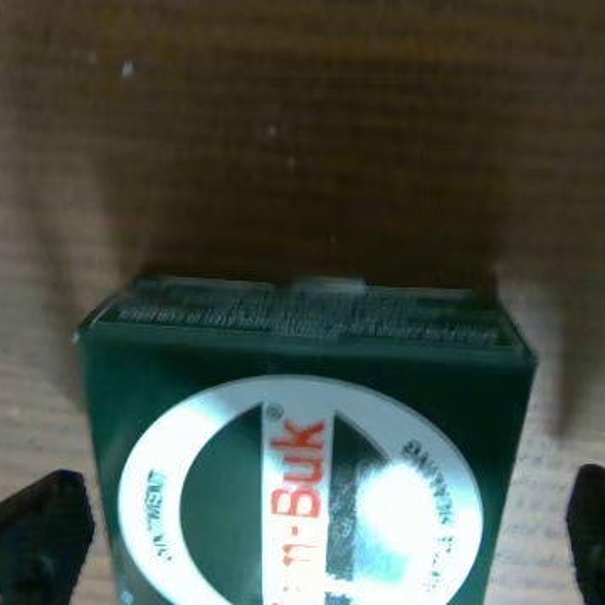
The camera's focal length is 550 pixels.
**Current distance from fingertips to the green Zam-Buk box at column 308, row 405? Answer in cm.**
2.9 cm

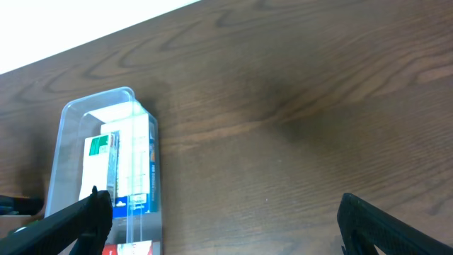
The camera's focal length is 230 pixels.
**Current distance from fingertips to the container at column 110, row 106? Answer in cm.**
36.1 cm

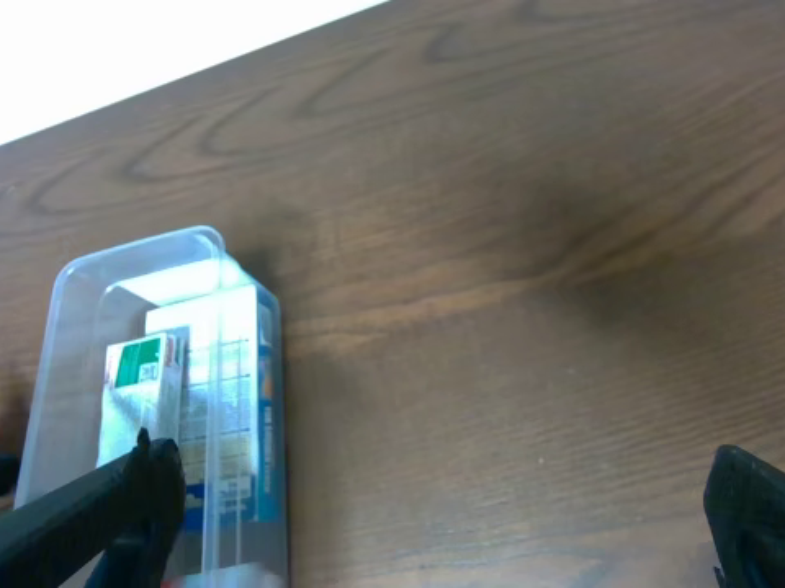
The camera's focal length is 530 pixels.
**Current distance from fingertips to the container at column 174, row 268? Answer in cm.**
37.6 cm

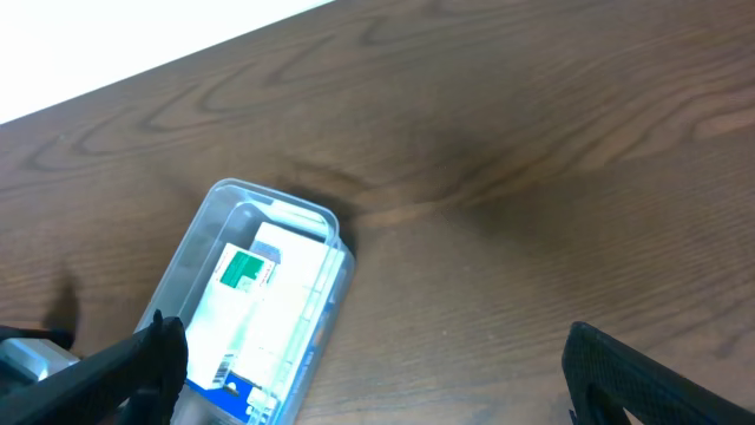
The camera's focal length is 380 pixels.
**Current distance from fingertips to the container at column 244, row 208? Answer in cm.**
34.5 cm

